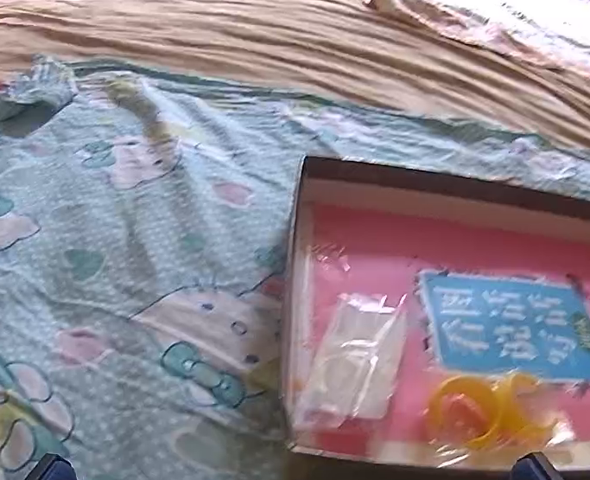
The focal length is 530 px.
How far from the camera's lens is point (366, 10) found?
33.33 inches

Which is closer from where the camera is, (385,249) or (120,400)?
(120,400)

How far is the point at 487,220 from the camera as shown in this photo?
1.262 ft

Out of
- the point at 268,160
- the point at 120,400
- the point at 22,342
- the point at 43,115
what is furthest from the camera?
the point at 43,115

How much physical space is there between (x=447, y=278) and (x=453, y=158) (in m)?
0.176

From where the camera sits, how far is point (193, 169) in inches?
15.39

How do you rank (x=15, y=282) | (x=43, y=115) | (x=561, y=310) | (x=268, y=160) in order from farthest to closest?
(x=43, y=115), (x=268, y=160), (x=561, y=310), (x=15, y=282)

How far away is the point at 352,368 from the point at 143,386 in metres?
0.101

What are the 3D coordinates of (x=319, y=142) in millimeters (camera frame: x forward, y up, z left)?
(454, 84, -21)

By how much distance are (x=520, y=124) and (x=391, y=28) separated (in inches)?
12.22

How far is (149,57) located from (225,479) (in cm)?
52.3

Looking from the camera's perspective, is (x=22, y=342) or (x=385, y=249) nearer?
(x=22, y=342)

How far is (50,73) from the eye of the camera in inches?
20.14

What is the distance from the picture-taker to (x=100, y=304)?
0.289 metres

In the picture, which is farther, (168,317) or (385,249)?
(385,249)

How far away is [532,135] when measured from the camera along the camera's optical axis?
1.689 feet

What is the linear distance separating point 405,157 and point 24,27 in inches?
24.58

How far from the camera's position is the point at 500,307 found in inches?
12.27

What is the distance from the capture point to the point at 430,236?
1.201 feet

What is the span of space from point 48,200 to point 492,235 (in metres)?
0.328

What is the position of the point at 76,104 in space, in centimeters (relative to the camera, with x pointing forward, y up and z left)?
(49.7, 14.3, 21.8)

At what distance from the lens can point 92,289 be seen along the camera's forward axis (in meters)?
0.300

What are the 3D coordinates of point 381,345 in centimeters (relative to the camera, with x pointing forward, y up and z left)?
(25.2, -5.0, -4.2)
